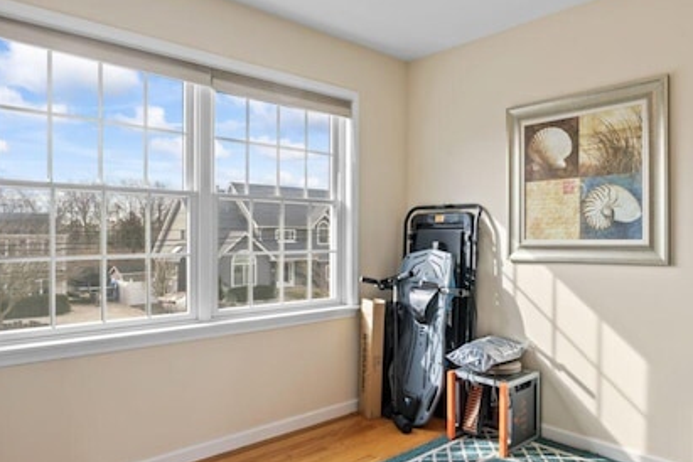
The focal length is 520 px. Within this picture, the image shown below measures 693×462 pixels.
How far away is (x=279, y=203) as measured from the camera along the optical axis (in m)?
3.57

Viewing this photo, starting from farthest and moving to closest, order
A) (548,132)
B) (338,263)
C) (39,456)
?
(338,263)
(548,132)
(39,456)

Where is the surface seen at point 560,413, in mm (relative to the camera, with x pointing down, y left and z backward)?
(1137, -1333, -3070)

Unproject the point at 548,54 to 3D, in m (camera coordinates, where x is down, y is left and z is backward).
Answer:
(-1.11, -1.28, -3.14)

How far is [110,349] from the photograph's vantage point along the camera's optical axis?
2.82 metres

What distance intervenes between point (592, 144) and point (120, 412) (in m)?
2.99

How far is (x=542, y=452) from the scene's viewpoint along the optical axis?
2943 millimetres

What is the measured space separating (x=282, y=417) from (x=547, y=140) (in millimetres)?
2468

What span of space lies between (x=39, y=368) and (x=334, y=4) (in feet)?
8.22

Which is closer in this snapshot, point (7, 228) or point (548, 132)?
point (7, 228)

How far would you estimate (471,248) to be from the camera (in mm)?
3493

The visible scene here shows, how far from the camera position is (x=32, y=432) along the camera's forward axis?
2628mm

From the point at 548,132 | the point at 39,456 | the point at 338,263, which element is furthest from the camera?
the point at 338,263

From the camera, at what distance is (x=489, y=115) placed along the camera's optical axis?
3.51m

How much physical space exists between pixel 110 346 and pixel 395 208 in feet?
7.12

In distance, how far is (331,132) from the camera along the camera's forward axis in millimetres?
3843

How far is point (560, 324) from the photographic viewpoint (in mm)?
3063

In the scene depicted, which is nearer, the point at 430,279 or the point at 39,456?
the point at 39,456

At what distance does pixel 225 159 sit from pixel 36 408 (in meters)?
1.62

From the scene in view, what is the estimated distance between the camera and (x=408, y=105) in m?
4.16

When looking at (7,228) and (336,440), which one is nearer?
(7,228)

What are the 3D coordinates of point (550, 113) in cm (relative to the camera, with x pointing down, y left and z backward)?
(-73, -128, -312)

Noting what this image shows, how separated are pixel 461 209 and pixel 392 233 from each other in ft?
2.11
